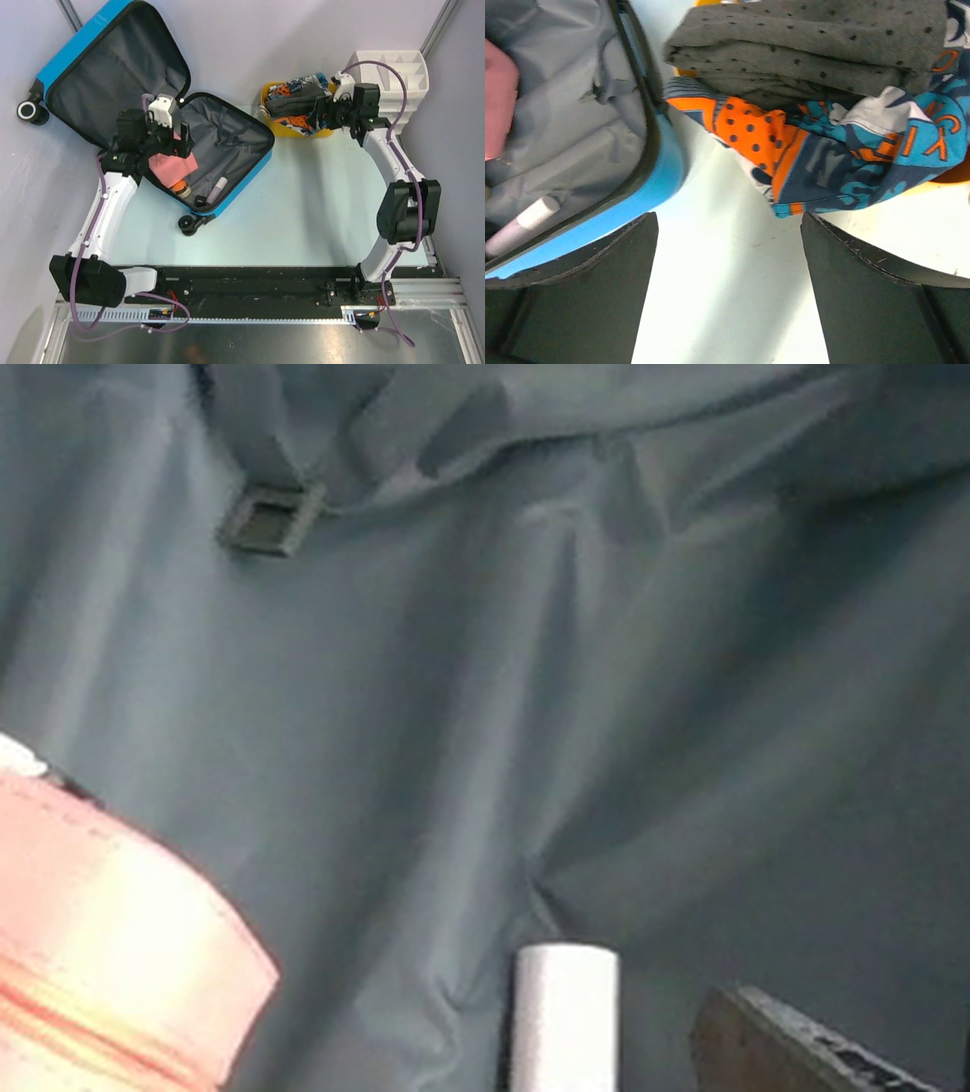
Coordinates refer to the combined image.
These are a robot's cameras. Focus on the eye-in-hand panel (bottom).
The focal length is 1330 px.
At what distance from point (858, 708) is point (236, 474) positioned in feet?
0.688

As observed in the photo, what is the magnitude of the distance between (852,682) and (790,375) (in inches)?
4.16

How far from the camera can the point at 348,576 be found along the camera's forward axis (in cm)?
44.1

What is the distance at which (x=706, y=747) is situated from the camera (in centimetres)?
43.1

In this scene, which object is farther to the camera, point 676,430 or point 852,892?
point 676,430

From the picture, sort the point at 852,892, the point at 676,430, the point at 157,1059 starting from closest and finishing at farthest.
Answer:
the point at 157,1059
the point at 852,892
the point at 676,430

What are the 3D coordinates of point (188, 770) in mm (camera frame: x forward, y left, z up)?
(411, 93, -13)

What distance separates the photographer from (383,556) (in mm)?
445

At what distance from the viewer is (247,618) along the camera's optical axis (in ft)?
1.416

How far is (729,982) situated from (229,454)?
9.13 inches

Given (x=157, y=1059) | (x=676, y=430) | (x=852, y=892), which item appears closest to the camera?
(x=157, y=1059)

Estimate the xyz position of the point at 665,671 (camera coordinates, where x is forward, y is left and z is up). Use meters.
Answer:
(0.451, -0.058, 0.017)

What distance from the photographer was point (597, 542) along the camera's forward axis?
44.9 cm

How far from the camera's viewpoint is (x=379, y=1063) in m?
0.378

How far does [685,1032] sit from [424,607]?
0.157 metres

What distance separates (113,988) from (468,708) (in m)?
0.194

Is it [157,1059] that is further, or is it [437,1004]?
[437,1004]

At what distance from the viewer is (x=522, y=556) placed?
1.439 feet

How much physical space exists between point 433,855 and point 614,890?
0.060m

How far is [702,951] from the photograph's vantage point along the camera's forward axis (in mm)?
403

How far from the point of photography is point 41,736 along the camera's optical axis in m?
0.395

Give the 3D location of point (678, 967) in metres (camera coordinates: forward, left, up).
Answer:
(0.406, -0.058, -0.073)
